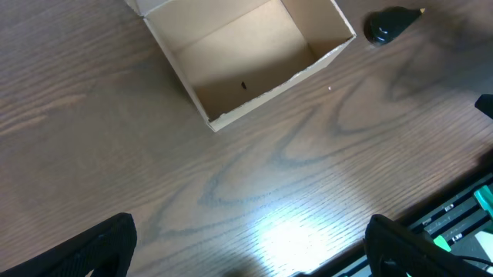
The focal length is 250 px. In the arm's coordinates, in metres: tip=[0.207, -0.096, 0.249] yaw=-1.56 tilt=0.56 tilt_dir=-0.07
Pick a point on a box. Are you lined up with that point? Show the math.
Box: pixel (245, 46)
Where the gripper would land: (238, 180)
Error right in the picture: about 0.008 m
Error up in the picture: about 0.197 m
Picture right, in the arm's axes = (cos(yaw), sin(yaw)) = (cos(-1.56), sin(-1.56)) = (0.011, -1.000)
Picture up, in the arm's axes = (-sin(yaw), cos(yaw)) = (1.000, 0.011)
Move = error right * picture right + error up * picture up = 0.008 * (0.011, -1.000) + 0.197 * (1.000, 0.011) = (0.197, -0.006) m
New position = tip + move = (0.207, -0.096) + (0.197, -0.006) = (0.404, -0.102) m
Length of the move = sqrt(0.197^2 + (-0.006)^2) = 0.197 m
Lined up (within 0.02 m)? 0.197 >= 0.02, so no
